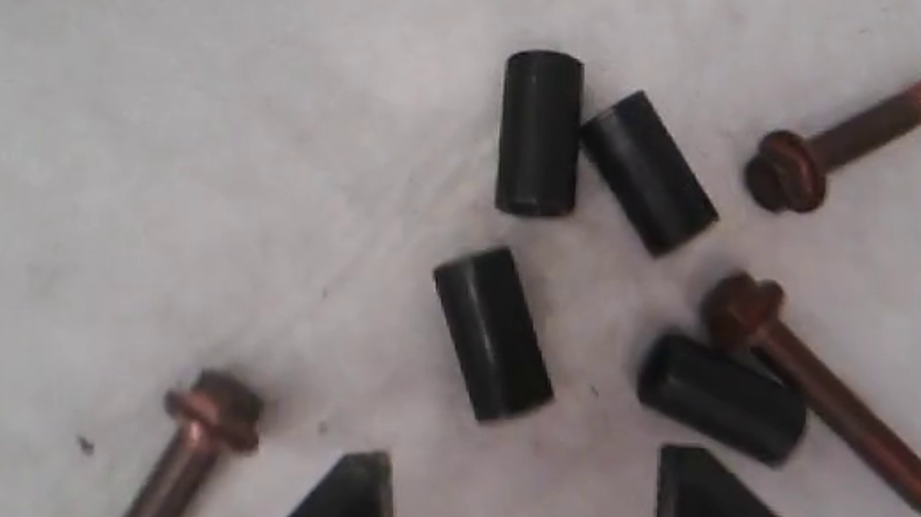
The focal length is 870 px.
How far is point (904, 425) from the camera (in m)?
0.216
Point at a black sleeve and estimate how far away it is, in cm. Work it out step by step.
Location: (491, 333)
Opposite edges: (469, 256), (517, 415)
Apparent span = sqrt((517 - 469)^2 + (415 - 256)^2) = 166 px
Actual span ≈ 3.4 cm
Depth = focal length * actual span / apparent span = 870 * 3.4 / 166 = 17.8 cm
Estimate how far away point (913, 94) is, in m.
0.213
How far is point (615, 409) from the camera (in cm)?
19.9
